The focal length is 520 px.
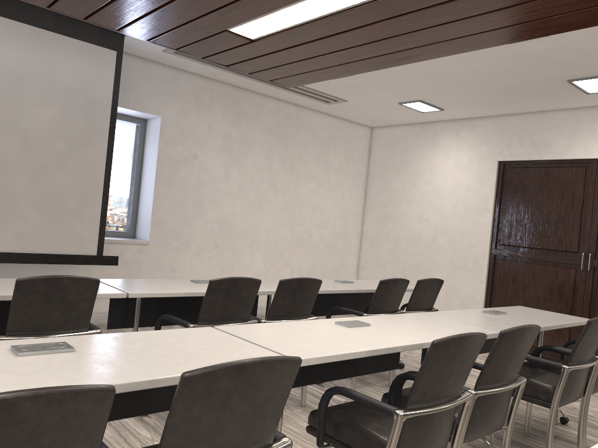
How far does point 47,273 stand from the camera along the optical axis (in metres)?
5.18

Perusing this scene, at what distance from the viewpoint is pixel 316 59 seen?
368cm

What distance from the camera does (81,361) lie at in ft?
5.36

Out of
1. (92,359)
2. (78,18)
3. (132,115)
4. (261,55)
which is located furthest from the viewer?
(132,115)

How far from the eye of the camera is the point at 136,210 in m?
6.14

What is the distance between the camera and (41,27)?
442cm

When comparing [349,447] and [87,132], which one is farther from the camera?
[87,132]

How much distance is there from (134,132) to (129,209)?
92cm

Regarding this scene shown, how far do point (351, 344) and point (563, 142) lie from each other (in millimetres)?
4954

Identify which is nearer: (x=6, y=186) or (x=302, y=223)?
(x=6, y=186)

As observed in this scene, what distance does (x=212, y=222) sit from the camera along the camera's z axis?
6403mm

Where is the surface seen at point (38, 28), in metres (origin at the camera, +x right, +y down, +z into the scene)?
(-2.21, -1.67, 4.40)

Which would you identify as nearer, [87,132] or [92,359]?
[92,359]

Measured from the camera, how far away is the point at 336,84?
596 cm

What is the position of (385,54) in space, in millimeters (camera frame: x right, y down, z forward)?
(579, -1134, 3457)

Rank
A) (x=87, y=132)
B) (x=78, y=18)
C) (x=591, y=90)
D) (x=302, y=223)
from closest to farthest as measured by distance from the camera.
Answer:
(x=78, y=18)
(x=87, y=132)
(x=591, y=90)
(x=302, y=223)

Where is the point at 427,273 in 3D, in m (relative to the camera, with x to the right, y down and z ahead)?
(1.80, 0.69, 7.28)

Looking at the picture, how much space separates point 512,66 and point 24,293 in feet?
14.5

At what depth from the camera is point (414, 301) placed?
14.4 feet

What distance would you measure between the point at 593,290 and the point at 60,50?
234 inches

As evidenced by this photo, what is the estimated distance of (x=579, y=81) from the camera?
16.4ft

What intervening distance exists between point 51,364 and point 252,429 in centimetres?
67

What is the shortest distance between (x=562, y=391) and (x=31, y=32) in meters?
4.75
